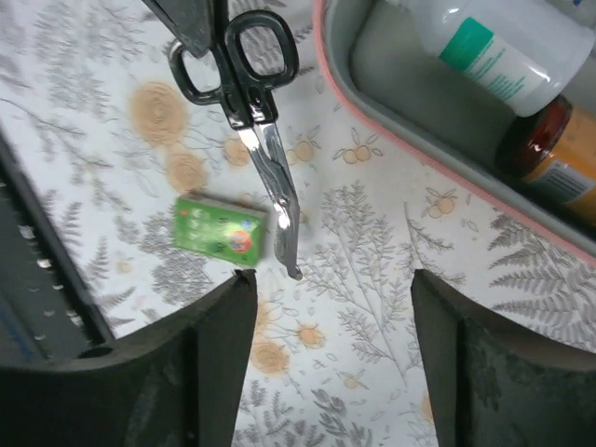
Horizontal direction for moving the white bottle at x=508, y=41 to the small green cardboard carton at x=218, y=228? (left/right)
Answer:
left
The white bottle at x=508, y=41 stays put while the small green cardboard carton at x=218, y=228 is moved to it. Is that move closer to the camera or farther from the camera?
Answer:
closer
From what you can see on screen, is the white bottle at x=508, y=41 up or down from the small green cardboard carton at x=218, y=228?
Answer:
up
